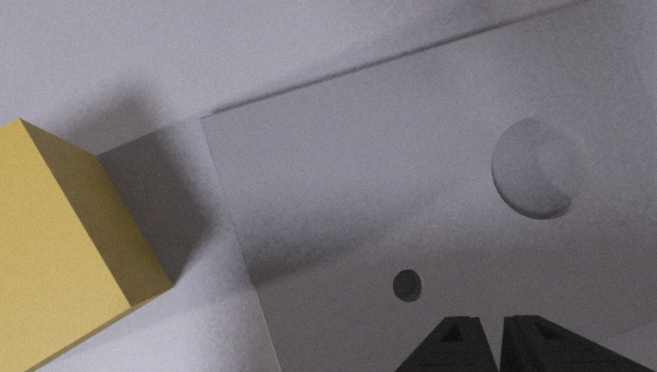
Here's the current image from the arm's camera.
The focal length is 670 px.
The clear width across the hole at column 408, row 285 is 0.8 cm.
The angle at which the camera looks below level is 83°.
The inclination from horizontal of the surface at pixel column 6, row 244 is 0°.
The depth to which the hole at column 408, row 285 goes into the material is 0.9 cm.
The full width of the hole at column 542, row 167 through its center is 2.5 cm.
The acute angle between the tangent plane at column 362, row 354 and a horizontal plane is 0°.
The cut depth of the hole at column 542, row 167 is 0.7 cm.
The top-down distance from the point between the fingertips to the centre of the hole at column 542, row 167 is 4.6 cm.
